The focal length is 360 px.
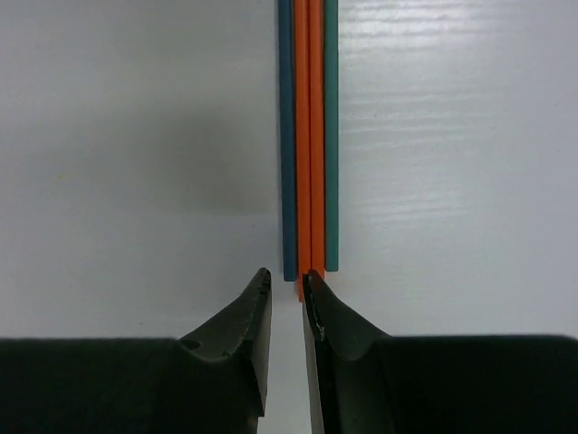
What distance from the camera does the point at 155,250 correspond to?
0.598 ft

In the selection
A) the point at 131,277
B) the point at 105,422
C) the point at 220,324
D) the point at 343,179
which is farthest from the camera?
the point at 131,277

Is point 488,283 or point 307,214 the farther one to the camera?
point 488,283

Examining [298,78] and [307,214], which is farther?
[307,214]

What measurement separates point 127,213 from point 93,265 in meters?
0.038

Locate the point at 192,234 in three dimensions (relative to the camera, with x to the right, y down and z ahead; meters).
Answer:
(-0.047, 0.008, 0.178)

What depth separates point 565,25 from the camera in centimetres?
13.8

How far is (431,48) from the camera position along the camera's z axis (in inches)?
5.57

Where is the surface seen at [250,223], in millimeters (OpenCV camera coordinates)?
(-19, 3, 176)

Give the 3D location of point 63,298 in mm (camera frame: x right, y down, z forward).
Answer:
(-123, 44, 196)

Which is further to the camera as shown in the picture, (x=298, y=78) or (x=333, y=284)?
(x=333, y=284)

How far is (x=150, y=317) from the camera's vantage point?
202 mm

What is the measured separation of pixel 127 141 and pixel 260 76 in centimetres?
6.4

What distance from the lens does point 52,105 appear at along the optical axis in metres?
0.151

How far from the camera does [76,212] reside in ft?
0.567

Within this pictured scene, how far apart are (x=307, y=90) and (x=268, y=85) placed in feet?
0.052

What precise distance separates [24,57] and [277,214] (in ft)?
0.396

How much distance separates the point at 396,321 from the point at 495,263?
0.061 metres

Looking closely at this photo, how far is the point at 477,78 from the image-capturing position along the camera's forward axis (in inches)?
5.77

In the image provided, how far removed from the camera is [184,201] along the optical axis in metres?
0.170

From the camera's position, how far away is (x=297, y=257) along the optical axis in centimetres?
17.9

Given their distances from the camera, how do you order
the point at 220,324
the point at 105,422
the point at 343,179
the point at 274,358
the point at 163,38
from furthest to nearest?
the point at 274,358, the point at 343,179, the point at 163,38, the point at 220,324, the point at 105,422

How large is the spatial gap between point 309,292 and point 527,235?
0.431 feet
